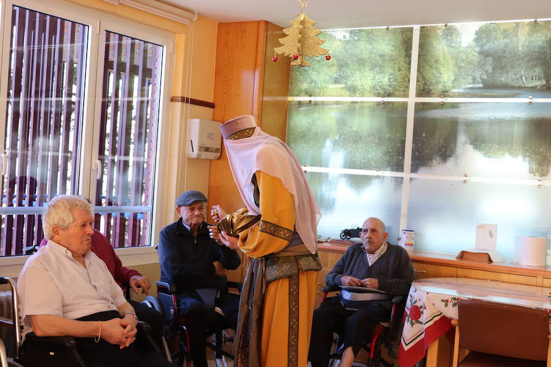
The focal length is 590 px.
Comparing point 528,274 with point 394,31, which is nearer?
point 528,274

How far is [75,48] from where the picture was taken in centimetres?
428

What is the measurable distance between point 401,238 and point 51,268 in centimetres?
306

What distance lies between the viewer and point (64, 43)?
420cm

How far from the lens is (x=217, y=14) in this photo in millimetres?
5000

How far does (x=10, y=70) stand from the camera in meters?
3.85

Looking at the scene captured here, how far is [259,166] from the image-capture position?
113 inches

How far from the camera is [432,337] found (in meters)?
3.60

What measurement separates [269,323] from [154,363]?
0.60m

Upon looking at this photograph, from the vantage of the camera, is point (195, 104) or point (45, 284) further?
point (195, 104)

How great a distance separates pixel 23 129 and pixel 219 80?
1815 mm

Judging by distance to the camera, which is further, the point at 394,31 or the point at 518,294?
the point at 394,31

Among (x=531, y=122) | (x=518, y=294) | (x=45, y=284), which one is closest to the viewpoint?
(x=45, y=284)

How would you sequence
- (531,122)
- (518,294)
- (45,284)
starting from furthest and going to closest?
(531,122) > (518,294) > (45,284)

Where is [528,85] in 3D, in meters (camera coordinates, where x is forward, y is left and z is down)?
(4.74, -2.03, -0.79)

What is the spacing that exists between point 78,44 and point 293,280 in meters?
2.49

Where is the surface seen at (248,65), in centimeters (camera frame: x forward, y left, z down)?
(510, 23, -102)

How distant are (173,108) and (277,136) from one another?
978mm

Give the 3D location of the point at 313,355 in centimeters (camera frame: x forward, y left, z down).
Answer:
(394, -25, 114)

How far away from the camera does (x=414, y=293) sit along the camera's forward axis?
3.77 m

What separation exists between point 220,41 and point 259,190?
2.66m

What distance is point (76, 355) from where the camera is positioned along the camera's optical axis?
97.7 inches

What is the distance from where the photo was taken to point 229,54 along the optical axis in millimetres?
5191
